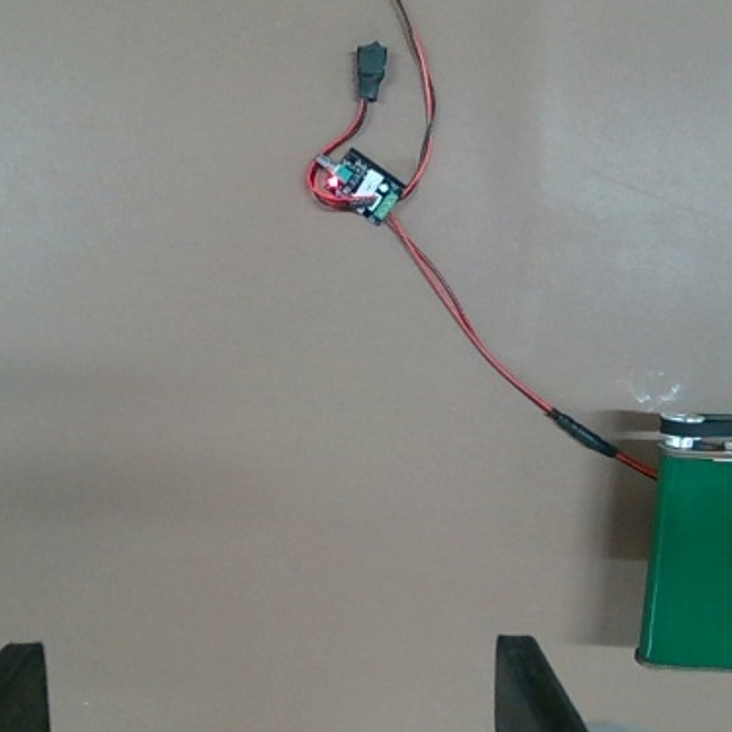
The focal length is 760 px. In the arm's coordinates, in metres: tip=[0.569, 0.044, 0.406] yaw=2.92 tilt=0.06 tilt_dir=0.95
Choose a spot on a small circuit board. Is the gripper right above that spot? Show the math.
Small circuit board: at (360, 179)
Going straight down, the gripper lands at: (323, 373)
Error right in the image: about 0.029 m
Error up in the image: about 0.141 m
Image right, in the arm's axes = (cos(yaw), sin(yaw)) = (cos(2.92), sin(2.92)) = (-0.976, 0.220)
Image up, in the arm's axes = (-sin(yaw), cos(yaw)) = (-0.220, -0.976)
Move = error right * image right + error up * image up = 0.029 * (-0.976, 0.220) + 0.141 * (-0.220, -0.976) = (-0.059, -0.131) m
New position = tip + move = (0.569, 0.044) + (-0.059, -0.131) = (0.510, -0.087) m
Length of the move = sqrt((-0.059)^2 + (-0.131)^2) = 0.144 m
Lined up (within 0.02 m)? 0.144 >= 0.02, so no
